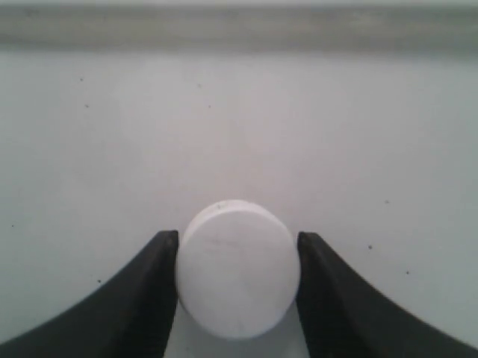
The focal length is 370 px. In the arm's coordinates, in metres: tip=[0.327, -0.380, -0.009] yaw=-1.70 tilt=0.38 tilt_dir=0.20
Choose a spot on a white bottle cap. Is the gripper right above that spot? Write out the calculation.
White bottle cap: pixel (237, 276)
Going straight down, the gripper lands at: (248, 246)
Gap right in the image ~ 0.002 m
Gap up in the image ~ 0.001 m
Image right, in the arm's axes = (cos(yaw), sin(yaw)) = (cos(-1.70), sin(-1.70)) = (-0.129, -0.992)
Image up, in the arm's axes = (-sin(yaw), cos(yaw)) = (0.992, -0.129)
Move = gap right * image right + gap up * image up = 0.002 * (-0.129, -0.992) + 0.001 * (0.992, -0.129) = (0.001, -0.002) m
Goal = tip + move = (0.327, -0.380) + (0.001, -0.002) = (0.328, -0.382) m
Length of the move = sqrt(0.001**2 + (-0.002)**2) = 0.002 m
Lined up (within 0.02 m)? 0.002 < 0.02, so yes
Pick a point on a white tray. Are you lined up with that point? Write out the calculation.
White tray: pixel (239, 112)
Going straight down, the gripper lands at: (248, 246)
Gap right in the image ~ -0.004 m
Gap up in the image ~ 0.051 m
Image right, in the arm's axes = (cos(yaw), sin(yaw)) = (cos(-1.70), sin(-1.70)) = (-0.129, -0.992)
Image up, in the arm's axes = (-sin(yaw), cos(yaw)) = (0.992, -0.129)
Move = gap right * image right + gap up * image up = -0.004 * (-0.129, -0.992) + 0.051 * (0.992, -0.129) = (0.051, -0.003) m
Goal = tip + move = (0.327, -0.380) + (0.051, -0.003) = (0.378, -0.383) m
Length of the move = sqrt(0.051**2 + (-0.003)**2) = 0.051 m
Lined up (within 0.02 m)? 0.051 >= 0.02, so no
